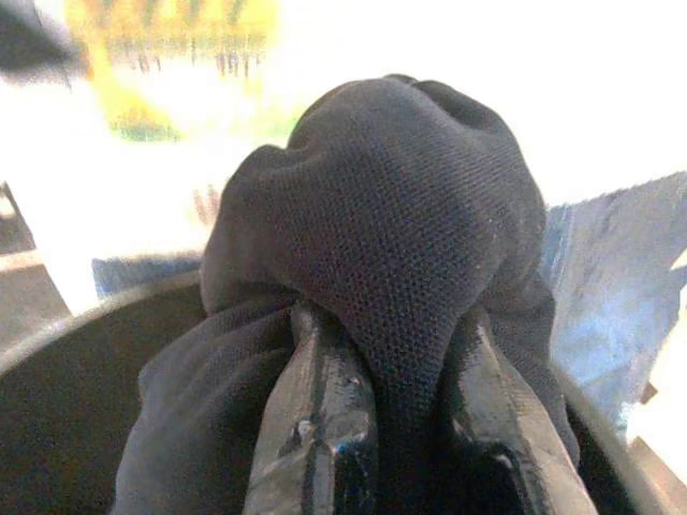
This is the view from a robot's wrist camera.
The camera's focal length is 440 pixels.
* **range to the spot at pixel column 144, row 235 (meters):** 0.21
* **closer to viewer the spot at pixel column 286, row 27 vs the dark garment located at column 397, row 246:** dark garment located at column 397, row 246
* **the spot at pixel column 501, row 164 camera distance (meters):** 0.08
* **the spot at pixel column 93, row 280 camera depth (meters):** 0.23
